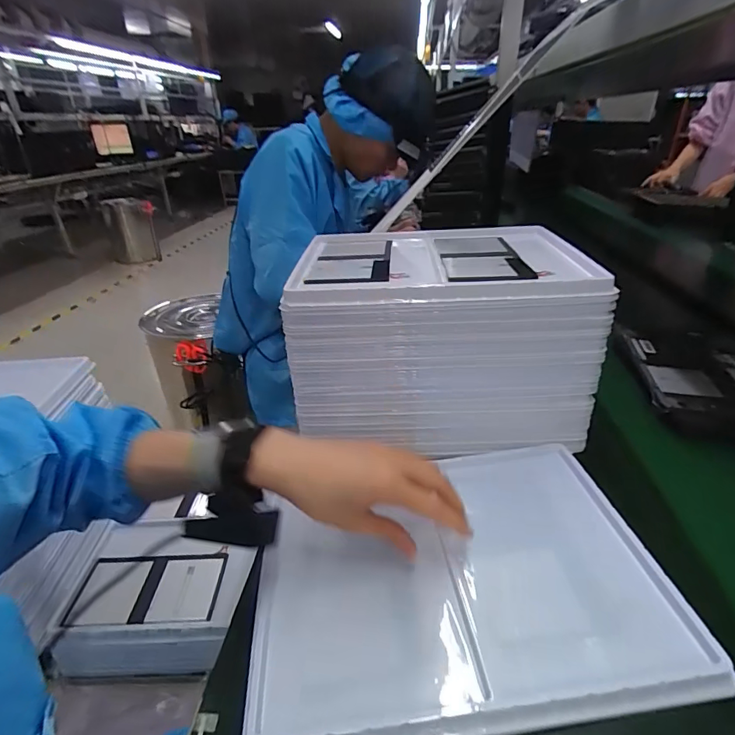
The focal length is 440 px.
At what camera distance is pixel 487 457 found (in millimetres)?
484

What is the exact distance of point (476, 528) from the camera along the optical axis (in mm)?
408

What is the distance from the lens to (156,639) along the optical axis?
1.625 feet

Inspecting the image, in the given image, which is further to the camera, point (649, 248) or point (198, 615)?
point (649, 248)

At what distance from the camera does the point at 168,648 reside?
505 mm

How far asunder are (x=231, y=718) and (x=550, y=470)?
1.143 ft

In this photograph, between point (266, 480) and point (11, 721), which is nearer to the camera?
point (11, 721)

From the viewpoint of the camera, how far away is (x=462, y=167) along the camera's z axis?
1.16m

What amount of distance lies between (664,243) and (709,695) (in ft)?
4.45

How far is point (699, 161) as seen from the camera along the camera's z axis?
80.05 inches

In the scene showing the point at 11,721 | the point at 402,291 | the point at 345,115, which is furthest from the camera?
the point at 345,115

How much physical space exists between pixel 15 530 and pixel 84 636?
29.1 centimetres

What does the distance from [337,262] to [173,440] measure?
0.28 metres

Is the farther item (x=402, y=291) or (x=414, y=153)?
(x=414, y=153)

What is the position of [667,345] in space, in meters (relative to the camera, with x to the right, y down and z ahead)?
(0.462, -0.034, 0.683)

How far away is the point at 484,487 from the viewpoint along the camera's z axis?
1.494 feet

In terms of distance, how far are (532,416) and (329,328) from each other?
0.24m

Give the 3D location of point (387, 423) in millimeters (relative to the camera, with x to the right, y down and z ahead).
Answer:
(22, 62, 495)

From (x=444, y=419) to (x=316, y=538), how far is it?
0.609 feet

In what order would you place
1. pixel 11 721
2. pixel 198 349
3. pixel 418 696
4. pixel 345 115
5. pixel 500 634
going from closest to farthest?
pixel 11 721 < pixel 418 696 < pixel 500 634 < pixel 345 115 < pixel 198 349

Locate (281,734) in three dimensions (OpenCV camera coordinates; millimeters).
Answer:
(-53, 228, 274)

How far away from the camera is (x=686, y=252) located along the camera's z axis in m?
1.27

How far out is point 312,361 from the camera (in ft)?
1.51
